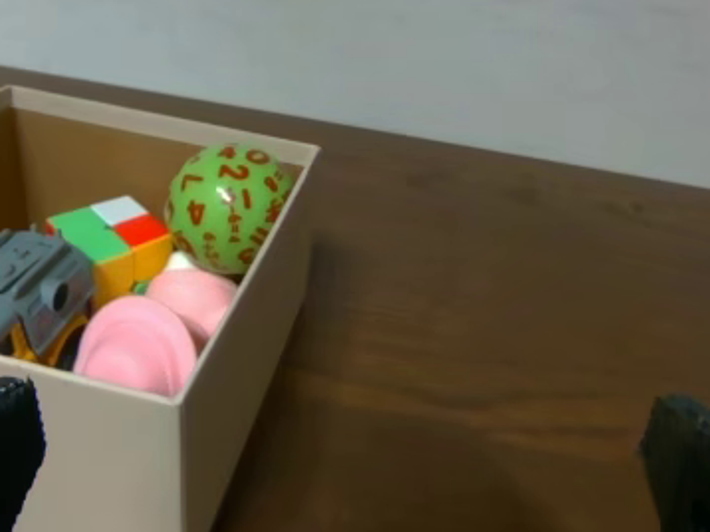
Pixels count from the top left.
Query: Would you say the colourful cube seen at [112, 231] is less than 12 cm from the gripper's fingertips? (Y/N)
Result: N
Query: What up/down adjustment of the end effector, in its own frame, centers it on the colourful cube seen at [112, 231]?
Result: down: 8.2 cm
